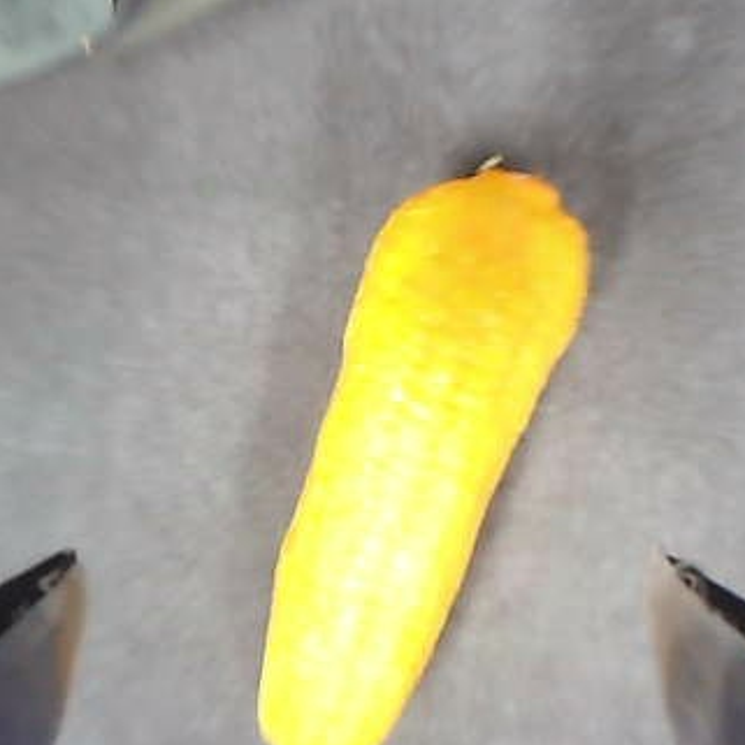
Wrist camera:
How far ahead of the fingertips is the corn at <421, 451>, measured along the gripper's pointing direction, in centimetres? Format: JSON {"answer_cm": 8.7}
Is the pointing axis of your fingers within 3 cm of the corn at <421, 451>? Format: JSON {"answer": true}
